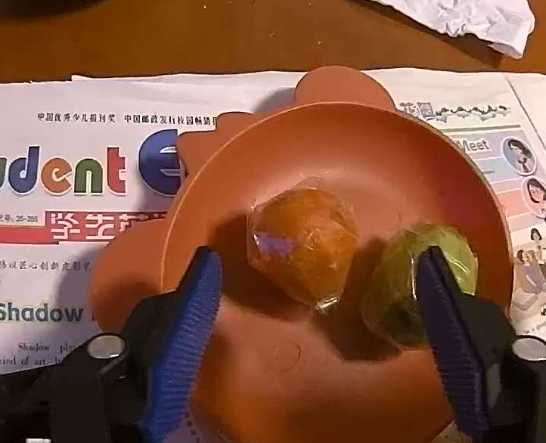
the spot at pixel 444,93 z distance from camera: 25.7 centimetres
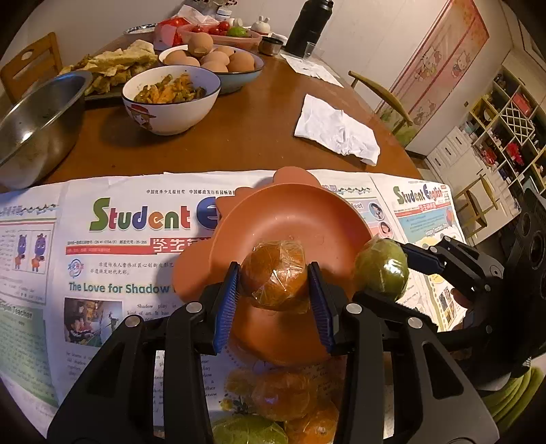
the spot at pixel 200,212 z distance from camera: 17.0 centimetres
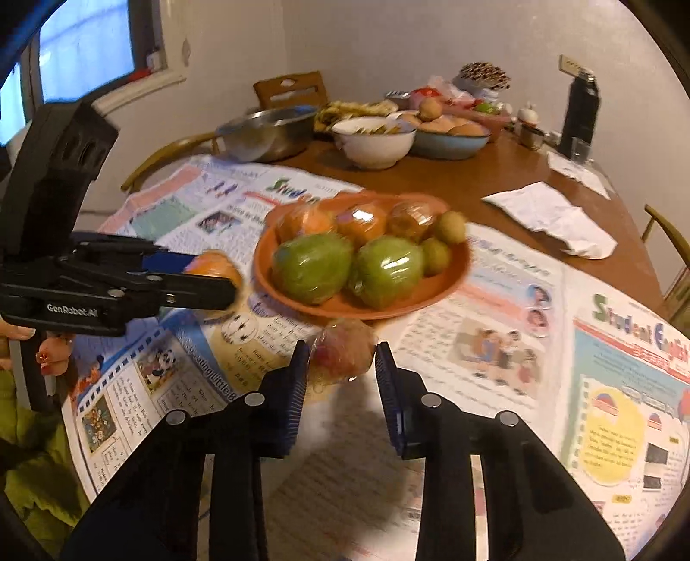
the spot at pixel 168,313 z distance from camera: 18.3 centimetres
